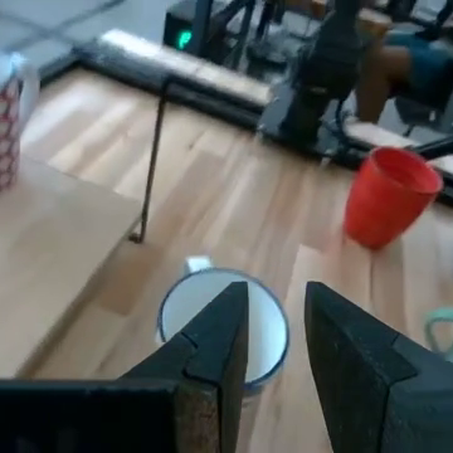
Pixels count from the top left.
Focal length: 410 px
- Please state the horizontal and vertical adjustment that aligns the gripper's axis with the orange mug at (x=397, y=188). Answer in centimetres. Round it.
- Move the gripper 15 centimetres to the right and 5 centimetres down.
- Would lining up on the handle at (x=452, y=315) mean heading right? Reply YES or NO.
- YES
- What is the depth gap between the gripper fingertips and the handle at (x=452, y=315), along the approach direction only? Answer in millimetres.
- Around 207 millimetres to go.
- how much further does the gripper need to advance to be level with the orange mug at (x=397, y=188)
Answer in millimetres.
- Roughly 335 millimetres.
